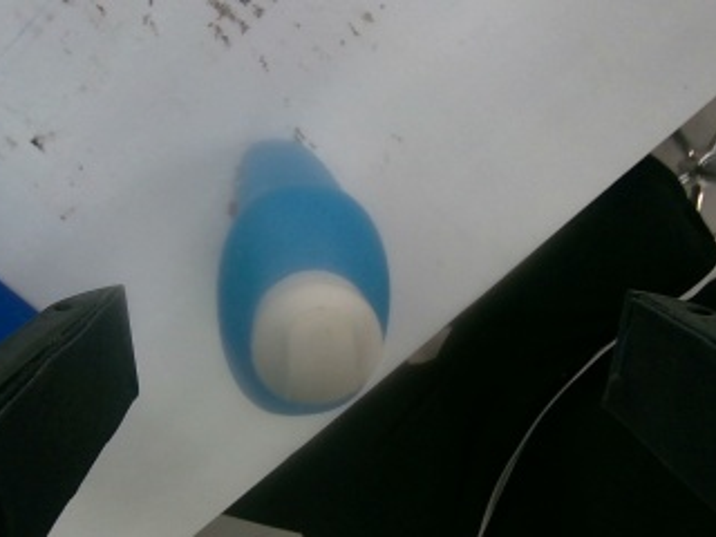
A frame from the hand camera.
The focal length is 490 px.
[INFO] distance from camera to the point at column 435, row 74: 28.8 centimeters
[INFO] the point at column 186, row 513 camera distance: 34.8 centimeters
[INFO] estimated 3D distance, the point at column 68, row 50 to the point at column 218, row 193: 10.7 centimeters
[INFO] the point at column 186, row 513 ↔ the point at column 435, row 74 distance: 34.5 centimeters
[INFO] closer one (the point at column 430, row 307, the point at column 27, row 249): The point at column 27, row 249
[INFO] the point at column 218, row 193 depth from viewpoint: 28.3 centimeters
